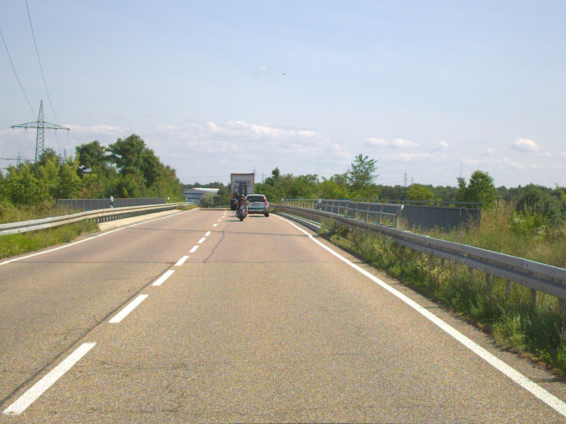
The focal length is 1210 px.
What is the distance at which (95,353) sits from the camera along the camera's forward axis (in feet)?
38.5

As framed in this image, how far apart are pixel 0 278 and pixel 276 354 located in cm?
1150

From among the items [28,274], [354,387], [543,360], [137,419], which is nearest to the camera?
[137,419]

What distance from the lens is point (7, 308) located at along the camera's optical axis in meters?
16.1

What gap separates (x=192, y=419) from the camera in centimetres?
835

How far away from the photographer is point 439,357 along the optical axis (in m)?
11.5

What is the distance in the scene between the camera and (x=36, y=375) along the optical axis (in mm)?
10300

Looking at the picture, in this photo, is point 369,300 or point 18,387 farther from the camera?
point 369,300

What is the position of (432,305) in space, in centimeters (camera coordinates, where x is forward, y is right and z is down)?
(1663, 206, 128)

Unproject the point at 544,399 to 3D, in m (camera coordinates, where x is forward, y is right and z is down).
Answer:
(9.42, 2.04, 1.46)

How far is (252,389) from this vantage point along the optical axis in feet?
31.2

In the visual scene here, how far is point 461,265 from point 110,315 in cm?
642

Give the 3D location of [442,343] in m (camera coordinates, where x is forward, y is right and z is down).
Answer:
(12.47, 1.64, 1.35)

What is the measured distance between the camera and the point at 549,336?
11552 mm

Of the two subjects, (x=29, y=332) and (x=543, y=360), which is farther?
(x=29, y=332)

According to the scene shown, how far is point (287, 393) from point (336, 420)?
112cm

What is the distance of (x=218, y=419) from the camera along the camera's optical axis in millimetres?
8282

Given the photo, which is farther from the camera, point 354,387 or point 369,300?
point 369,300

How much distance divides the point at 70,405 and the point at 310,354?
11.2 feet

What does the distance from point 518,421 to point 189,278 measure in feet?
47.0

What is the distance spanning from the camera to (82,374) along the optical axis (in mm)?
10427

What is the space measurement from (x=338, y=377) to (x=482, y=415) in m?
1.99

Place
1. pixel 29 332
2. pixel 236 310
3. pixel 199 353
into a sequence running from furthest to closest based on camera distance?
pixel 236 310
pixel 29 332
pixel 199 353
